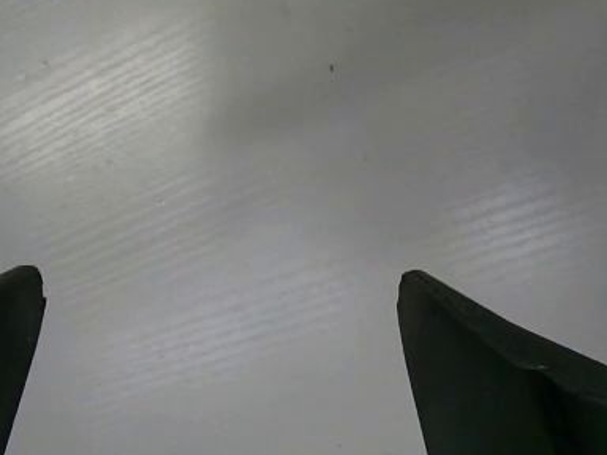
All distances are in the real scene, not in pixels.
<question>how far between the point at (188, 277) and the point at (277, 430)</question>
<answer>3.3in</answer>
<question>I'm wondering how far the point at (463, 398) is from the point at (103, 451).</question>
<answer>9.2in</answer>
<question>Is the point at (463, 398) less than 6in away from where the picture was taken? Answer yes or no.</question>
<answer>Yes</answer>
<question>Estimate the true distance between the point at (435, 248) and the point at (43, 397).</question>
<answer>7.5in</answer>
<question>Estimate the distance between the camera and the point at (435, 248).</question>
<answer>10.0in</answer>
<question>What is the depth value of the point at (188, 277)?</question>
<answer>10.2in</answer>
